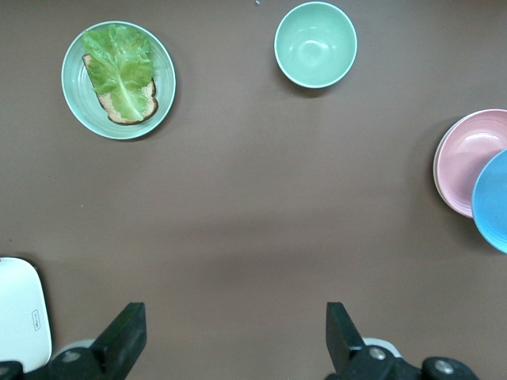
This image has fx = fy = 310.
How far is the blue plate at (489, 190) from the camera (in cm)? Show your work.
Real span ≈ 13.2 cm
Edge pixels: (489, 161), (489, 243)
Apparent span = 243 − 161 = 82 px
Depth = focal length × real span ÷ apparent span = 310 × 13.2 ÷ 82 = 49.9 cm
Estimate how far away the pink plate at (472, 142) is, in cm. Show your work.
Real span ≈ 17.4 cm
Edge pixels: (445, 201), (491, 109)
Apparent span = √((491 − 445)² + (201 − 109)²) = 103 px
Depth = focal length × real span ÷ apparent span = 310 × 17.4 ÷ 103 = 52.4 cm
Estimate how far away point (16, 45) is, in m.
0.548
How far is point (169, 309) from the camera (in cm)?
60.7
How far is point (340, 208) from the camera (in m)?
0.578
